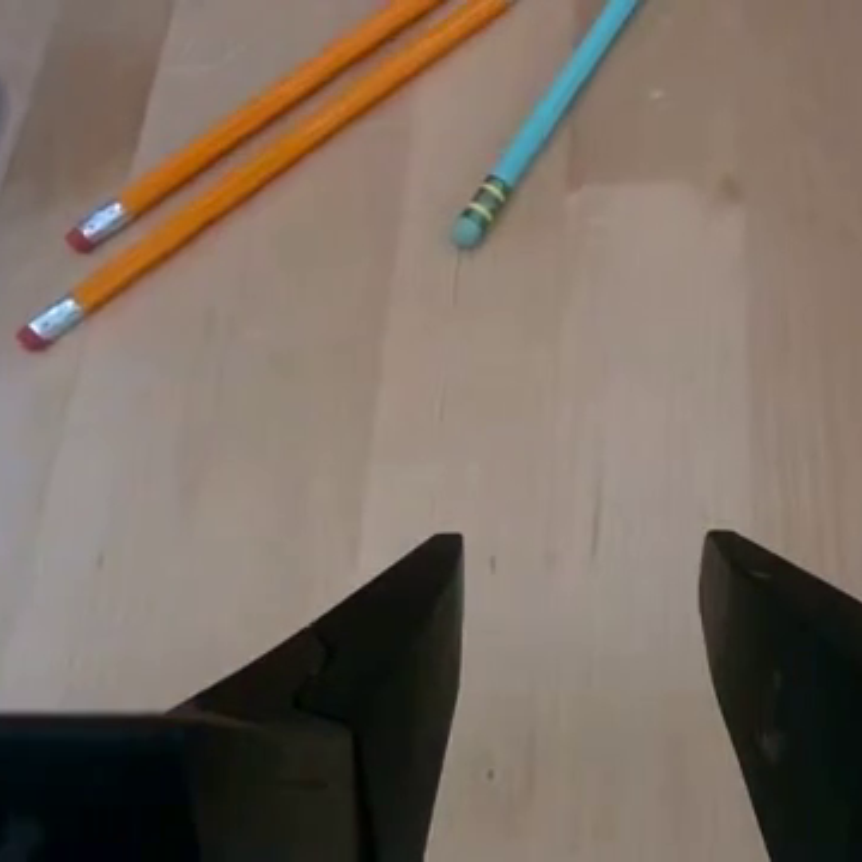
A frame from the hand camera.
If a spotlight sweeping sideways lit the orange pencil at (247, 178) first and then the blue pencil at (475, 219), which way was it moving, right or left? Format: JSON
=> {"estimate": "right"}
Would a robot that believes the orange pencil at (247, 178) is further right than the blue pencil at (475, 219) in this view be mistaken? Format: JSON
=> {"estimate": "yes"}
